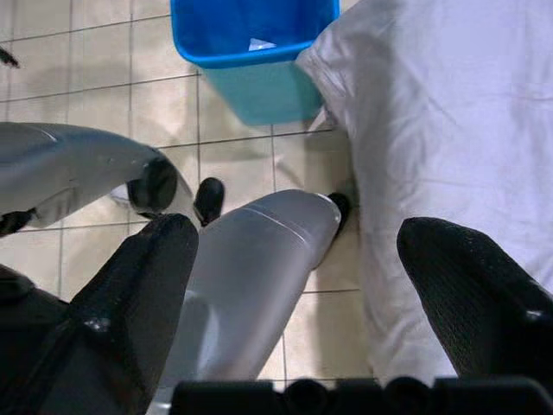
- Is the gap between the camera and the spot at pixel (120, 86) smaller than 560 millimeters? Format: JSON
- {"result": false}
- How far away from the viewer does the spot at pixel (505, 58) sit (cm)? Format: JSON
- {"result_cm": 29.4}
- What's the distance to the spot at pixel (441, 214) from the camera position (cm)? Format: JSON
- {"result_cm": 29.1}
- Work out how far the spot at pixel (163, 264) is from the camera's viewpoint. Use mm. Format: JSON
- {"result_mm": 79}
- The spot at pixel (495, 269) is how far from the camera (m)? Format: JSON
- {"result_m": 0.069}
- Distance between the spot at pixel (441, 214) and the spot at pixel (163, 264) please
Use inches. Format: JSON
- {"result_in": 10.5}
